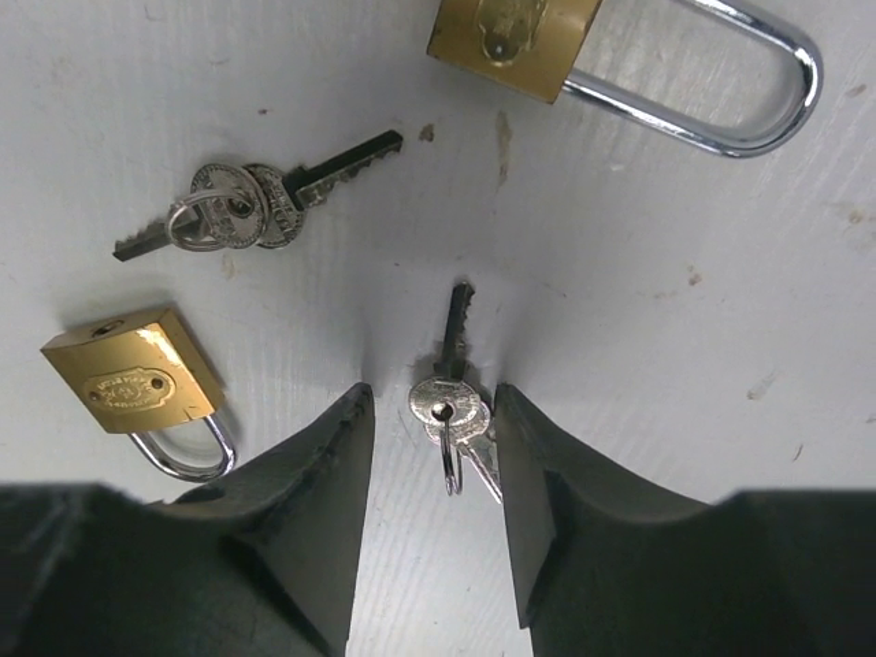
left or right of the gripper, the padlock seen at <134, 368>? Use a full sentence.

With respect to the fingers, the padlock seen at <134, 368> is located on the left.

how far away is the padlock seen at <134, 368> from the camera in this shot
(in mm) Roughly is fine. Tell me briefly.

The depth of the padlock seen at <134, 368> is 137 millimeters.

